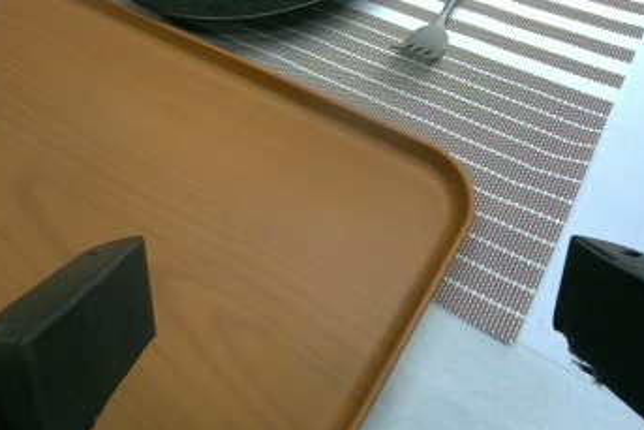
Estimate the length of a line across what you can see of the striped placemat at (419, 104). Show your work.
Physical size ≈ 23.1 cm
Opposite edges: (220, 22), (582, 172)
Size in pixels = √((582 − 220)² + (172 − 22)²) = 392 px
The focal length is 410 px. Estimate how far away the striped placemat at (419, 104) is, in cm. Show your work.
Distance from the camera = focal length × physical size / size in pixels = 410 × 23.1 / 392 = 24.2 cm
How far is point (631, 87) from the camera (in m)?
0.226
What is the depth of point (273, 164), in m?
0.211
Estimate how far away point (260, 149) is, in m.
0.216
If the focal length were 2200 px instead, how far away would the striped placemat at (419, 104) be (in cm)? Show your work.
Distance from the camera = focal length × physical size / size in pixels = 2200 × 23.1 / 392 = 129.6 cm
